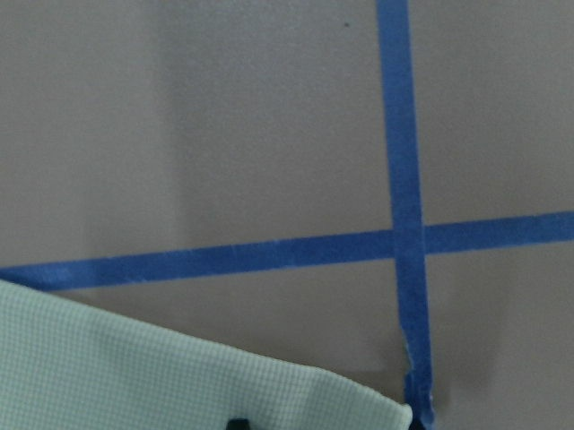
1. What is the true 3D distance from the surface at (157, 209) to the surface at (395, 235)? No need to be exact.
8 cm
2. I'd like the distance from the camera to the surface at (555, 406). No need to be exact.
15 cm
3. Give me the direct distance from the surface at (23, 194) to the surface at (522, 397). No need to be exact.
19 cm
4. What is the distance between the camera and the surface at (170, 102)? No need to be exact.
14 cm
5. What's the range from the camera to the surface at (395, 235)? No need to be exact.
14 cm
6. What distance separates the surface at (170, 102) from the surface at (555, 406)? No need to be exact.
17 cm
7. Let me know the depth of the surface at (23, 194). No need to be exact.
14 cm
8. Tell me how far into the scene the surface at (157, 209) sits, measured from the camera. No need to be exact.
14 cm
